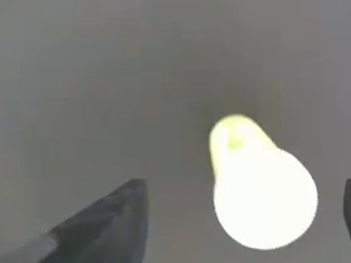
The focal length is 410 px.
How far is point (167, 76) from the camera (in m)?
0.161
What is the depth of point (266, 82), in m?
0.166
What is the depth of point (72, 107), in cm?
16.0
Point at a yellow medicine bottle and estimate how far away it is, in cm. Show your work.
Location: (262, 184)
Edge pixels: (218, 219), (286, 152)
Size in the image = √((286 − 218)² + (219 − 152)²) = 95 px
True size ≈ 2.7 cm
Distance from the camera = focal length × true size / size in the image = 410 × 2.7 / 95 = 11.7 cm
